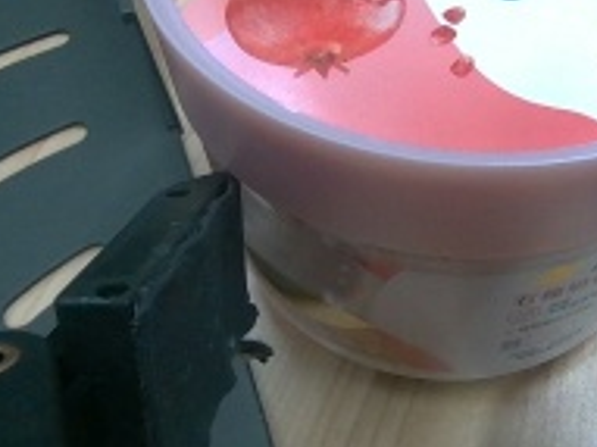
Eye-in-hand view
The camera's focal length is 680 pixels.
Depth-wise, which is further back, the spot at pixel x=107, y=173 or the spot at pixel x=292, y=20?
spot at pixel x=107, y=173
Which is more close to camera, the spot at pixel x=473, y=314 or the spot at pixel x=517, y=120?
spot at pixel x=517, y=120
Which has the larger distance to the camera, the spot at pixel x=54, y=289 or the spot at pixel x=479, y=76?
spot at pixel x=54, y=289
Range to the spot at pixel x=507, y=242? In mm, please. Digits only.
75
